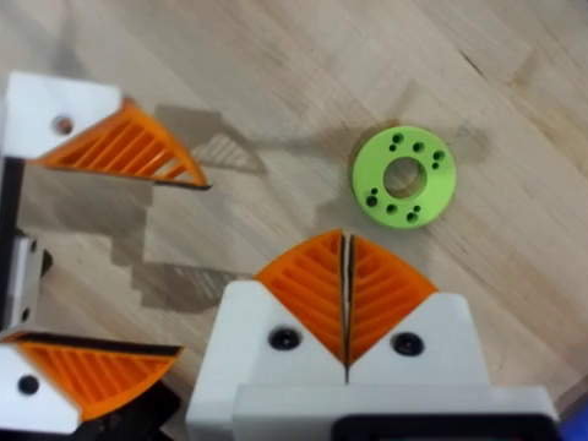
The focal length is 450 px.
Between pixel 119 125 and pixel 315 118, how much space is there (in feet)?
0.65

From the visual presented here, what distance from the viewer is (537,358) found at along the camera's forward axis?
1.423 ft

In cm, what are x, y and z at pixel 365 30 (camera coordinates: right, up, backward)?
(6.2, 16.4, -37.9)

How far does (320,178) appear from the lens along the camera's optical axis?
16.07 inches

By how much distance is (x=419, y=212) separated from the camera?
39.3 centimetres

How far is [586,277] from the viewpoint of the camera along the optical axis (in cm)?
41.5

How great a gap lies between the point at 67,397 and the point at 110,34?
293mm

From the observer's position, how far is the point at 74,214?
1.407 ft

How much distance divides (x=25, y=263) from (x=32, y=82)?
9.7 centimetres

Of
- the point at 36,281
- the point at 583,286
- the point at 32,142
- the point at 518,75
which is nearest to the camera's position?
the point at 32,142

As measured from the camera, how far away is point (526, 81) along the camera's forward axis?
380mm

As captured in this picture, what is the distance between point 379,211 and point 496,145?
0.12 meters

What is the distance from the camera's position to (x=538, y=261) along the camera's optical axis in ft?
1.36

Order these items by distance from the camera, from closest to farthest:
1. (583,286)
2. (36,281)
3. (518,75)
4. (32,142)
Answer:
(32,142)
(36,281)
(518,75)
(583,286)

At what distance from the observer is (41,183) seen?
42.4cm

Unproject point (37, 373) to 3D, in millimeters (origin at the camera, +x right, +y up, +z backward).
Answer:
(-127, -76, -238)

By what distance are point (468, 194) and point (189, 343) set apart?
30.3 cm

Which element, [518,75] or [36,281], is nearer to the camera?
[36,281]

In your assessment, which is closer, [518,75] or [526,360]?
[518,75]

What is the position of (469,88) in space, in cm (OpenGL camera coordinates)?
(15.6, 11.7, -38.4)

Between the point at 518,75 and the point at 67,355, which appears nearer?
the point at 67,355

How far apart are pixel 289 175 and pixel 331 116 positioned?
0.212 ft

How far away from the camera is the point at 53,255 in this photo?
1.437ft
